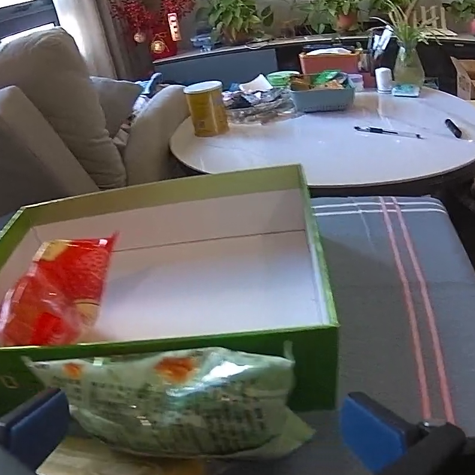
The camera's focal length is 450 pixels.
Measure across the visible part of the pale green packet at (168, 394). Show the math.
True size ≈ 4.8 cm
Endpoints: (167, 456), (170, 351)
Size in the image = √((170 − 167)² + (456 − 351)²) = 105 px
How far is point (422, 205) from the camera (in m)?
0.395
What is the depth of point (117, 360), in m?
0.205
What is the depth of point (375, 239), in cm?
36.9
